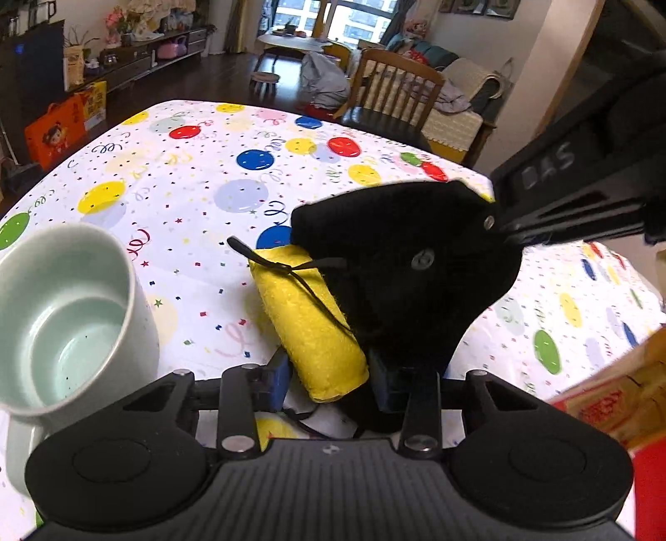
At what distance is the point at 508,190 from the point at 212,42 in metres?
4.644

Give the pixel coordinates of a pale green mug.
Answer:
(63, 321)

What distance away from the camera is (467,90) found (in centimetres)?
153.3

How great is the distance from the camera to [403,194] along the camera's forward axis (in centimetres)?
14.8

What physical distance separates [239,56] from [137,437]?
4.585m

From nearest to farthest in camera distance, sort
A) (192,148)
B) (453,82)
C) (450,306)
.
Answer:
(450,306)
(192,148)
(453,82)

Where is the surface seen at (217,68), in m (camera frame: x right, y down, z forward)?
(-1.280, -2.379, 2.793)

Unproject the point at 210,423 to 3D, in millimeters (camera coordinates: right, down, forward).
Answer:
(-58, 71, 132)

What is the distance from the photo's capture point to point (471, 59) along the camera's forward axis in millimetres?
1926

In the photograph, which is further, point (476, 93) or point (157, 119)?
point (476, 93)

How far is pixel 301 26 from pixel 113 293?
15.569ft

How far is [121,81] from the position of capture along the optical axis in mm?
1785

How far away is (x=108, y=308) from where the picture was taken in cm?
13.2

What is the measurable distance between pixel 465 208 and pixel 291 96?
2.911 metres

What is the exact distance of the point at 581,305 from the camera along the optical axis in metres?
0.296

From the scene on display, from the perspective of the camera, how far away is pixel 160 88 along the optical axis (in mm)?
2152

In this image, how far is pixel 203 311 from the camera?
17.9 centimetres
